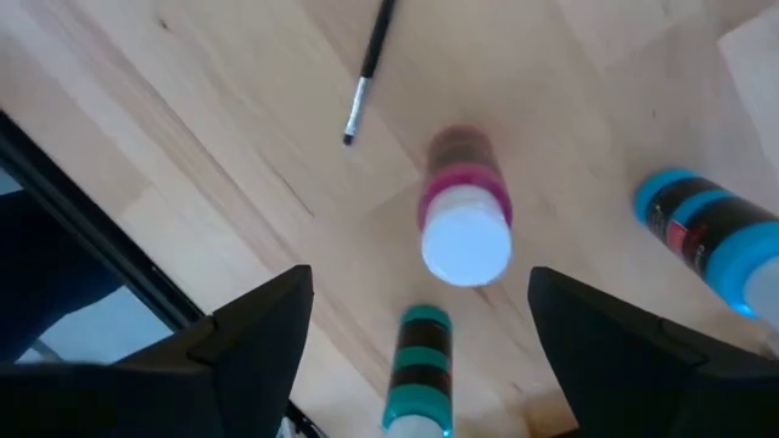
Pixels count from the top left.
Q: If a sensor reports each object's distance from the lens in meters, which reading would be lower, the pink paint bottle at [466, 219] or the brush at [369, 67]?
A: the pink paint bottle
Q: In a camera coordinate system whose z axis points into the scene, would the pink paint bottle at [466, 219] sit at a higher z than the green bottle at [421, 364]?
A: no
